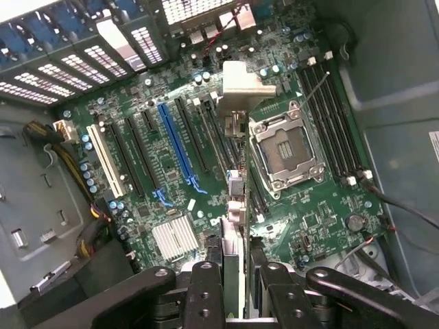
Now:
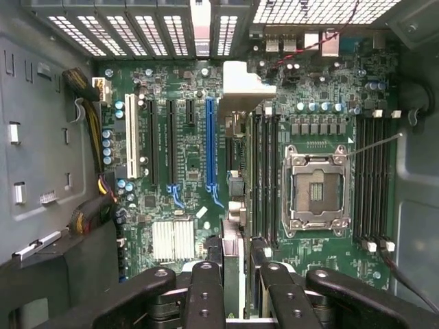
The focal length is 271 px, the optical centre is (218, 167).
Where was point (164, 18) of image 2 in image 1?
[86, 51]
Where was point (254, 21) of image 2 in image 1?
[169, 23]
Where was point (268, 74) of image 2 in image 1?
[204, 63]
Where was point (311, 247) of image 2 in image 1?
[300, 201]
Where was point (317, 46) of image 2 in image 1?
[233, 23]
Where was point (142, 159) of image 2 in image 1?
[122, 177]
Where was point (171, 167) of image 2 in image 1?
[150, 175]
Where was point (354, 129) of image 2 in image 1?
[298, 82]
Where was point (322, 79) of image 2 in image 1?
[251, 49]
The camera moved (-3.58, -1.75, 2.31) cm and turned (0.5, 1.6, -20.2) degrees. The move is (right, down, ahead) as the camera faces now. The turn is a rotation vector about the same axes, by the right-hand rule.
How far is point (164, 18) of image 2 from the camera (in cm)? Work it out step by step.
In image 1: (86, 51)
Lens distortion: small
Without the rotation = (86, 51) rotated by (-0.5, -1.6, 20.2) degrees = (126, 12)
Shift in x = 126 - 164 = -38 px
Pixels from centre = 126 - 218 = -92 px
Depth = (focal length * move right - pixels from centre * move ahead) / shift = (271 * (-3.58) - (-92) * 2.31) / (-38) = (-970.18 - (-212.52)) / (-38) = -757.66 / (-38) = 19.9 cm
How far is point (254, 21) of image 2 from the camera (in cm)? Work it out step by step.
In image 1: (169, 23)
Lens distortion: small
Without the rotation = (169, 23) rotated by (-0.5, -1.6, 20.2) degrees = (214, 16)
Shift in x = 214 - 254 = -40 px
Pixels from centre = 214 - 218 = -4 px
Depth = (focal length * move right - pixels from centre * move ahead) / shift = (271 * (-3.58) - (-4) * 2.31) / (-40) = (-970.18 - (-9.24)) / (-40) = -960.94 / (-40) = 24.0 cm
